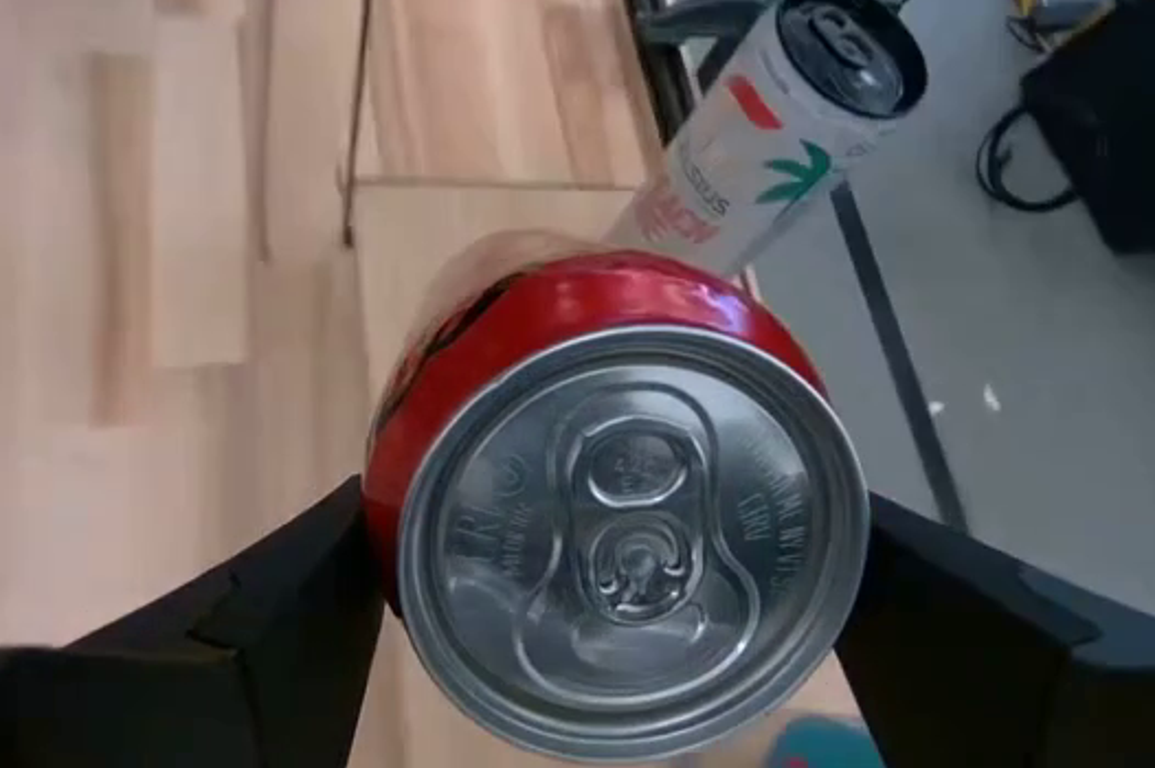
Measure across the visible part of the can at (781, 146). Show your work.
True size ≈ 5.3 cm
Edge pixels: (707, 94), (832, 183)
Apparent size = √((832 − 707)² + (183 − 94)²) = 153 px
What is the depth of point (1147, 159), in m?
1.86
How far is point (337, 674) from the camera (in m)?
0.08
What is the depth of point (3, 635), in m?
0.27
